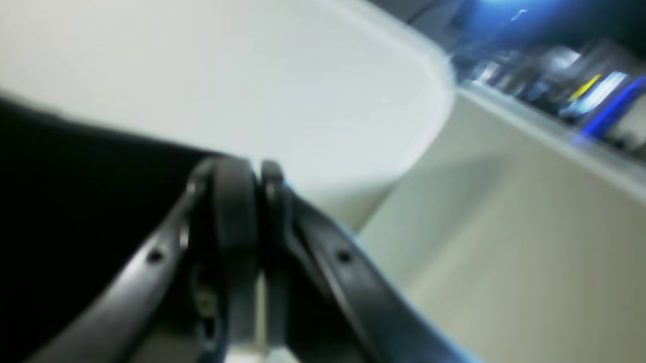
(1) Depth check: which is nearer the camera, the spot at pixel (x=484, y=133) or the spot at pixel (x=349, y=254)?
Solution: The spot at pixel (x=349, y=254) is nearer the lens.
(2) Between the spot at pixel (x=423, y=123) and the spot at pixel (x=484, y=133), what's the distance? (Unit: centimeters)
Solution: About 8.9 centimetres apart.
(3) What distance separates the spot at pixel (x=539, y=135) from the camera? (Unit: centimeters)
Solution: About 55.8 centimetres from the camera.
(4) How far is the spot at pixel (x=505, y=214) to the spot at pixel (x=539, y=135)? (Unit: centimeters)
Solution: Looks like 9.9 centimetres.
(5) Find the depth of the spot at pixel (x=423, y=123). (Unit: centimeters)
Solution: 59.0 centimetres, roughly.
